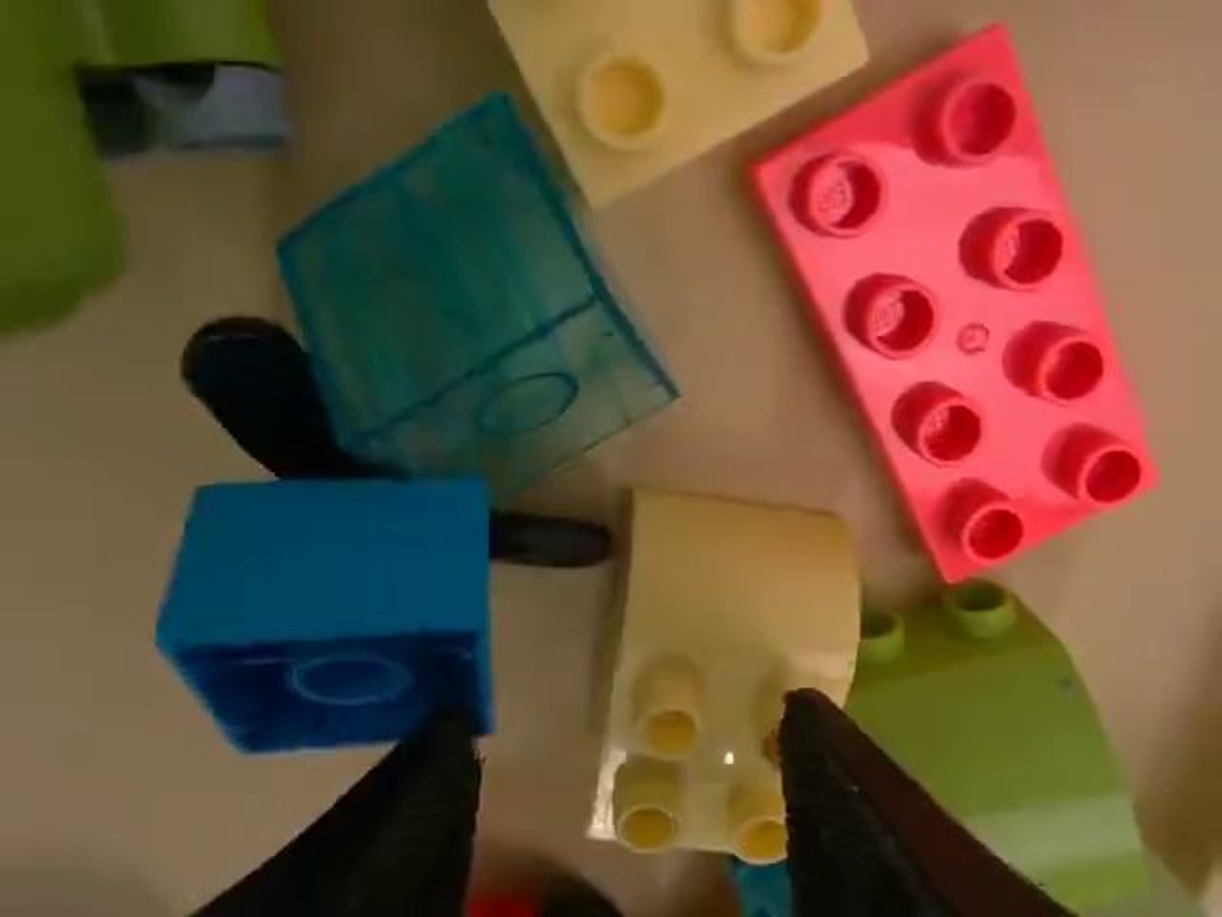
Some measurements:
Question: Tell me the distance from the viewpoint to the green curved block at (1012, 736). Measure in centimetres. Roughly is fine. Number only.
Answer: 10

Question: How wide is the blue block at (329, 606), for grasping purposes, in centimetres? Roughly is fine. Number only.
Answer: 3

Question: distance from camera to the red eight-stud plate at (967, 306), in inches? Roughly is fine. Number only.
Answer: 4

